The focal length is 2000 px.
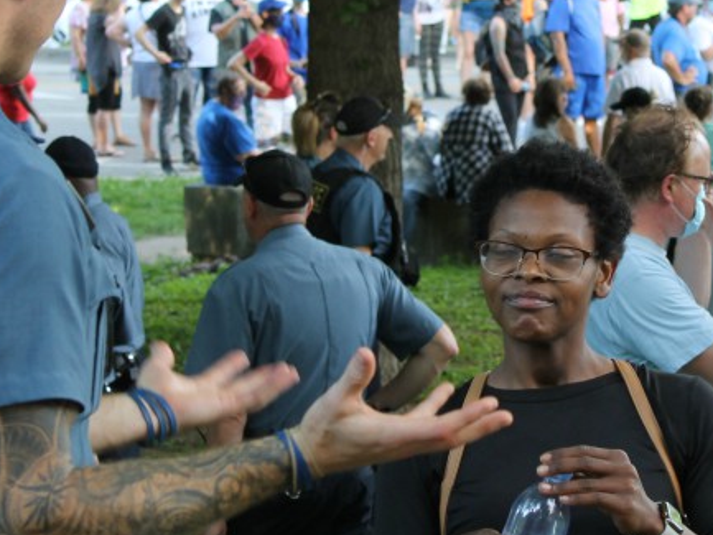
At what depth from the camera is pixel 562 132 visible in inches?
702

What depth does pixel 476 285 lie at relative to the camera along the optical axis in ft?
49.8

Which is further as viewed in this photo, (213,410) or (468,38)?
(468,38)

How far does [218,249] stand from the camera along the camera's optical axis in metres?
16.1

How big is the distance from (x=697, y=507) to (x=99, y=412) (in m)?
1.13

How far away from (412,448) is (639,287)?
106 inches

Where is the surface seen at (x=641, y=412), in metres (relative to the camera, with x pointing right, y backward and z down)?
(0.50, -3.51, 0.26)

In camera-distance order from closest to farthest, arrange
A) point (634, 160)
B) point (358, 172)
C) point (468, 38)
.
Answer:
point (634, 160) < point (358, 172) < point (468, 38)

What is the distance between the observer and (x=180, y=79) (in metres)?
23.4

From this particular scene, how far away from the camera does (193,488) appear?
2539 millimetres

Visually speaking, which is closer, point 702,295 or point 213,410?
point 213,410

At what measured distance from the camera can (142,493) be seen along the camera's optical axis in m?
2.52

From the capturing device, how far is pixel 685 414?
138 inches

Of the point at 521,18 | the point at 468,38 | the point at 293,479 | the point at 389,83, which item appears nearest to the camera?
the point at 293,479

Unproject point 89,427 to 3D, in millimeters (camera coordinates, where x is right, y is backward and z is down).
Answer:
(-366, -2812, 219)

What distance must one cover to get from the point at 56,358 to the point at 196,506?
25 cm

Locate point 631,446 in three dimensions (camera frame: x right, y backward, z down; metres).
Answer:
(0.48, -3.48, 0.31)

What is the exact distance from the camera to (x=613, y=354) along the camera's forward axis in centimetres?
512

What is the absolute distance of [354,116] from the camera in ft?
29.3

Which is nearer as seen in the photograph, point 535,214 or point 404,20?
point 535,214

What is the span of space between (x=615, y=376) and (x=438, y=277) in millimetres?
12320

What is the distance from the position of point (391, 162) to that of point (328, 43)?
2.91 ft

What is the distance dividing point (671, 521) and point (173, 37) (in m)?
20.5
